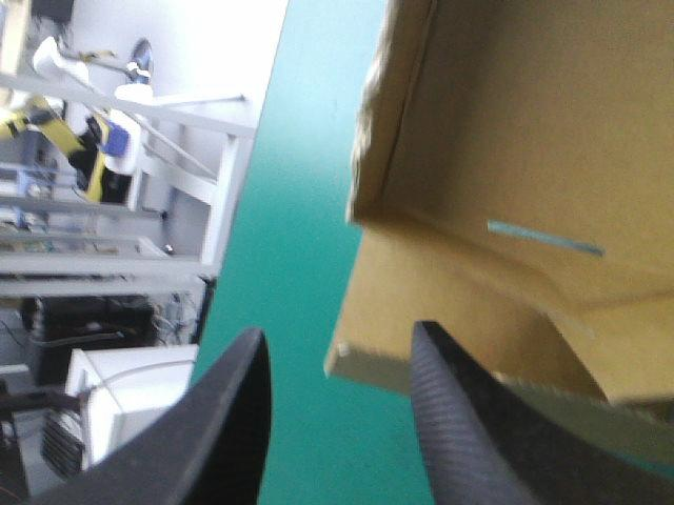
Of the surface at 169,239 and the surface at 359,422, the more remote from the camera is the surface at 169,239.
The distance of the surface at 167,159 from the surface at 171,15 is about 1.01 meters.
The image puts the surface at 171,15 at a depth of 3.21 meters.
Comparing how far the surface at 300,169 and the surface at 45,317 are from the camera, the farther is the surface at 45,317.
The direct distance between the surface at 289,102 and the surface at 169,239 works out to 2.49 meters.
